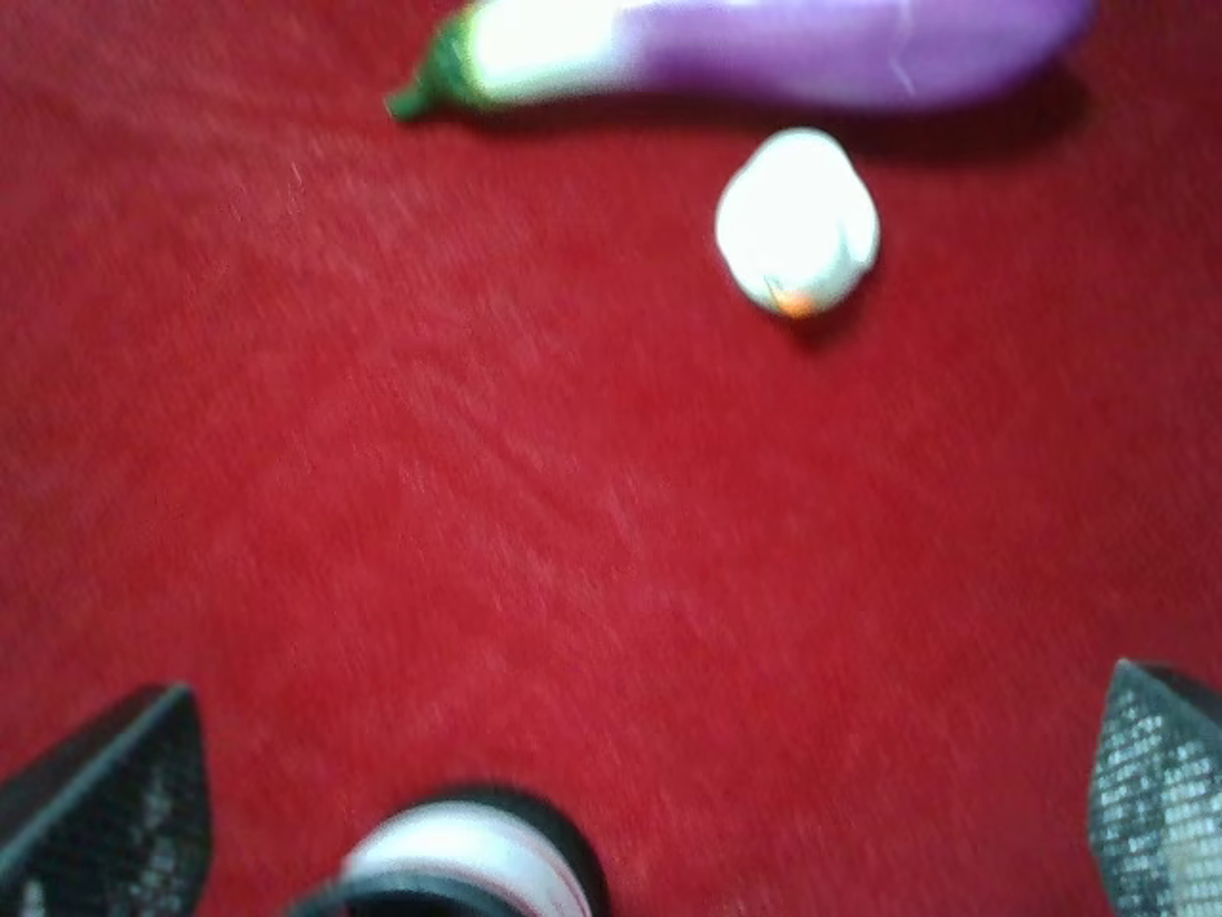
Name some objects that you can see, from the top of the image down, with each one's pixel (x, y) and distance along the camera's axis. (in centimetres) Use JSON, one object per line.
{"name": "purple eggplant", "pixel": [860, 56], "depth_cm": 31.8}
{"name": "small white toy", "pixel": [797, 230], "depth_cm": 32.5}
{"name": "black and white cup", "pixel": [484, 849], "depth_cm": 30.3}

